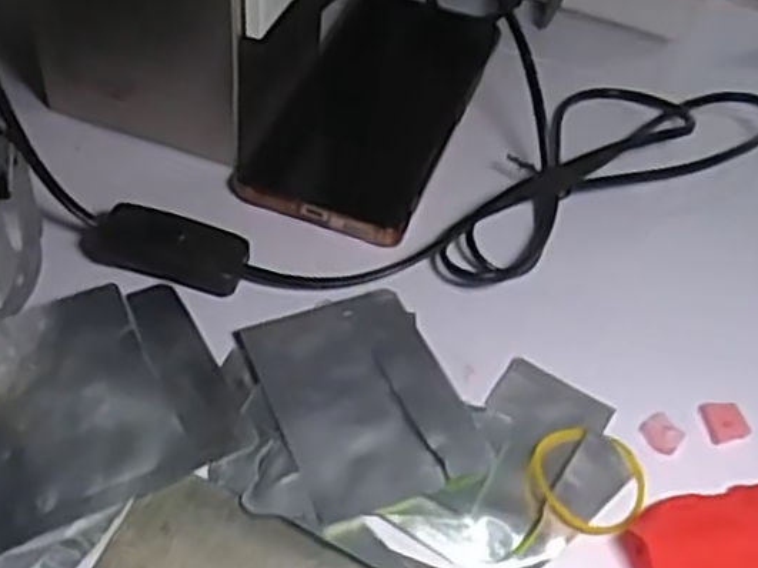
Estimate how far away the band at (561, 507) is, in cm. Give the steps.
Opposite edges: (529, 478), (645, 478)
Actual size ≈ 4.1 cm
Apparent size = 645 − 529 = 116 px
Focal length ≈ 960 px
Depth = focal length × actual size ÷ apparent size = 960 × 4.1 ÷ 116 = 33.9 cm
